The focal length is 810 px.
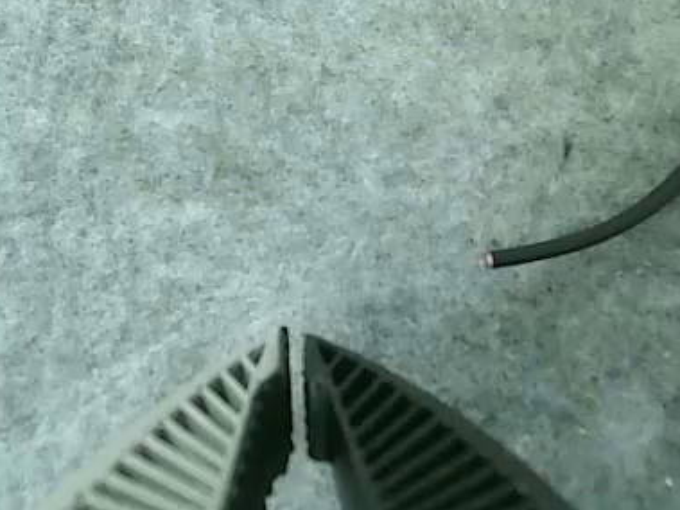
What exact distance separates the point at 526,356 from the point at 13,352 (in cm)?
9.7

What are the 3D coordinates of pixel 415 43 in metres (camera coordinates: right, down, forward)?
(0.016, -0.044, 0.166)

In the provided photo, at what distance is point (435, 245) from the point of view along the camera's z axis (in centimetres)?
15.6

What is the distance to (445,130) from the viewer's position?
16.1 cm

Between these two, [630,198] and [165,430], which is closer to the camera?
[165,430]

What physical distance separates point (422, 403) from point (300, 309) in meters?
0.051

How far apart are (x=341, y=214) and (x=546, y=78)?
1.97 inches

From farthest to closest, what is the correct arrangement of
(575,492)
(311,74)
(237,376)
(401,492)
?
1. (311,74)
2. (575,492)
3. (237,376)
4. (401,492)

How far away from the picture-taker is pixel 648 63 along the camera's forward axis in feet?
0.522

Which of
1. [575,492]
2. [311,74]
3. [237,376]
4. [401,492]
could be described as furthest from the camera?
[311,74]

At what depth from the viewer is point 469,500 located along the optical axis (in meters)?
0.092

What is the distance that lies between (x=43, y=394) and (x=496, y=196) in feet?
0.308

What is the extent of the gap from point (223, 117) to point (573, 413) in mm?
89

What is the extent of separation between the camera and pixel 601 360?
147 mm

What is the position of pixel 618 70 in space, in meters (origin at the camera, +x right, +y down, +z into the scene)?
(0.056, -0.037, 0.160)

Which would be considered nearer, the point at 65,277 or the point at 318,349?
the point at 318,349

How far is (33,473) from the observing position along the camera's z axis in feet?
0.505

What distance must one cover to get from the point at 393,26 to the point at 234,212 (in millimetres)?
51

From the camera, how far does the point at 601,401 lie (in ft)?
0.478

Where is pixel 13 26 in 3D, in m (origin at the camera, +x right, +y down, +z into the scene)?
(-0.070, -0.049, 0.176)

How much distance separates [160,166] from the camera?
6.52 inches

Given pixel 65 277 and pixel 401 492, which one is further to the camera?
pixel 65 277

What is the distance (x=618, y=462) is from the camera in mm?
143
